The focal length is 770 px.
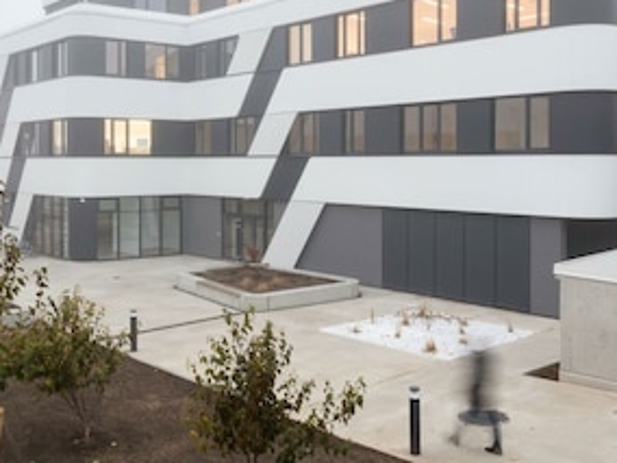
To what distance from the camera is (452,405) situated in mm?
14699

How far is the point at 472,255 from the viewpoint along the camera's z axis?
25164 millimetres

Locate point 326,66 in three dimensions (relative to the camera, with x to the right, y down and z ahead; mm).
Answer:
(693, -6368, 29816)

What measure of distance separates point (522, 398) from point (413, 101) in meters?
13.7

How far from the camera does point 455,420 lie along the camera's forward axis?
1381 cm

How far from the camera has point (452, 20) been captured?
83.4 ft

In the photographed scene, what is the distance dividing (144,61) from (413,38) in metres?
15.5

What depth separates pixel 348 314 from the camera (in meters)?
23.5

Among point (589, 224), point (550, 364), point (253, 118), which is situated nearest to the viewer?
point (550, 364)

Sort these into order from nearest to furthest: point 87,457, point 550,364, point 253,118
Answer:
point 87,457 → point 550,364 → point 253,118

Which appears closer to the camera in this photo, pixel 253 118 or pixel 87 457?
pixel 87 457

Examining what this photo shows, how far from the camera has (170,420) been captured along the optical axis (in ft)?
45.2

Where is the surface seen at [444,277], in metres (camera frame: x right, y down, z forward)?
(4.54, 1.53, 26.06)

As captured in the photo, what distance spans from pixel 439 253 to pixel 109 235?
17.3m

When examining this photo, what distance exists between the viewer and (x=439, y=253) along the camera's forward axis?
26150mm

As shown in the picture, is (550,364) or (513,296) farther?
(513,296)

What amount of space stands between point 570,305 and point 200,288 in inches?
546

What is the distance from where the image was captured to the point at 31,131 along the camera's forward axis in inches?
1529

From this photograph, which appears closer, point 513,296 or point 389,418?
point 389,418

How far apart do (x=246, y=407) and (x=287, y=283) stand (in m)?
17.7

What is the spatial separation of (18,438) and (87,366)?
6.83 ft

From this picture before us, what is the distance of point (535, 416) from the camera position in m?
14.2

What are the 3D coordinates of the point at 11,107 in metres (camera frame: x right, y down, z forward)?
(-15.86, -6.62, 40.74)
